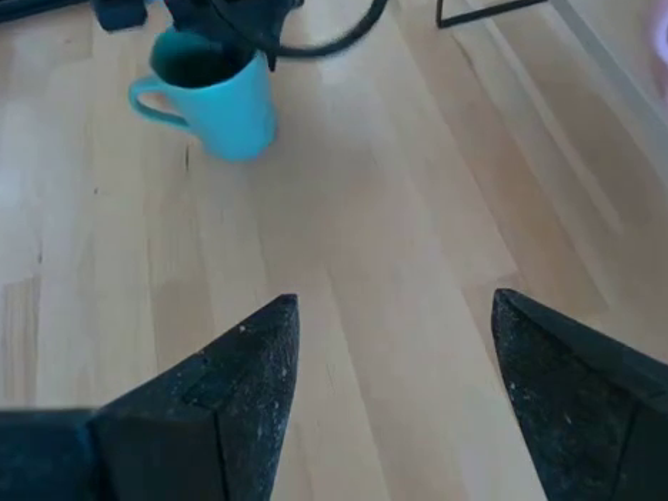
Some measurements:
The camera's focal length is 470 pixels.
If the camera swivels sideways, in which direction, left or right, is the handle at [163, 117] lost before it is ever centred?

right

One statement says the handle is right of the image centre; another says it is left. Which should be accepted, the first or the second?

the second

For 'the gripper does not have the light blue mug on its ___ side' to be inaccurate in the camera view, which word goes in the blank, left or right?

left

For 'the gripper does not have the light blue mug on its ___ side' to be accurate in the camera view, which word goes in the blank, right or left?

right

